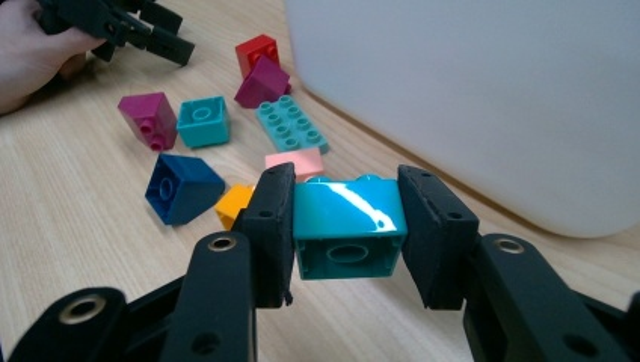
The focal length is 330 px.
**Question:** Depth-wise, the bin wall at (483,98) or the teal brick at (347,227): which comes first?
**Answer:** the teal brick

